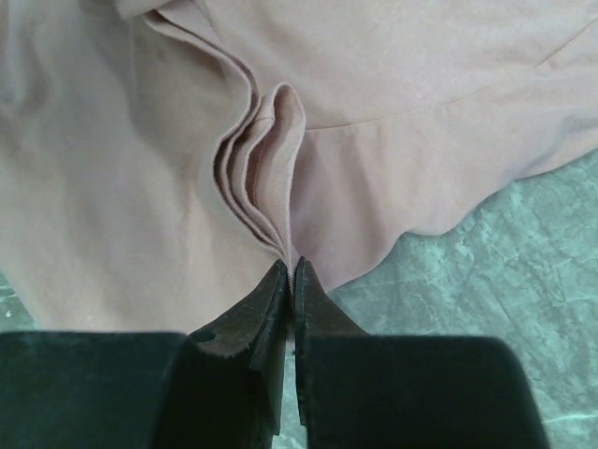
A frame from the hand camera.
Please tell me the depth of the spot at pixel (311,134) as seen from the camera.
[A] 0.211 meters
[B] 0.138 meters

[A] 0.211 meters

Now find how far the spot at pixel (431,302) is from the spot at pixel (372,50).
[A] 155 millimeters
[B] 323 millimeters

[A] 155 millimeters

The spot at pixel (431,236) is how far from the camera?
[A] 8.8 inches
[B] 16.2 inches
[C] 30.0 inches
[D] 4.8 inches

[A] 8.8 inches

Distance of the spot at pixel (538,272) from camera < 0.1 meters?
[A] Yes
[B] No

[B] No

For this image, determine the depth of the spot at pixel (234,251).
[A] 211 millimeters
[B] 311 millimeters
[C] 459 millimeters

[A] 211 millimeters

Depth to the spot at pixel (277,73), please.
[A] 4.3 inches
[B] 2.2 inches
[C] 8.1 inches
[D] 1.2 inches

[C] 8.1 inches

